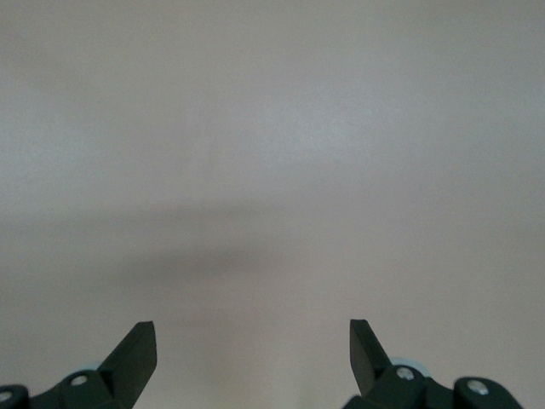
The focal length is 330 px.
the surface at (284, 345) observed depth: 0.652 m
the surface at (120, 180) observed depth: 0.605 m
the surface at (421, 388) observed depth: 0.098 m
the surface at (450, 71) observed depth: 0.584 m
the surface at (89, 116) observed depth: 0.589 m
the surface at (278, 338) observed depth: 0.650 m
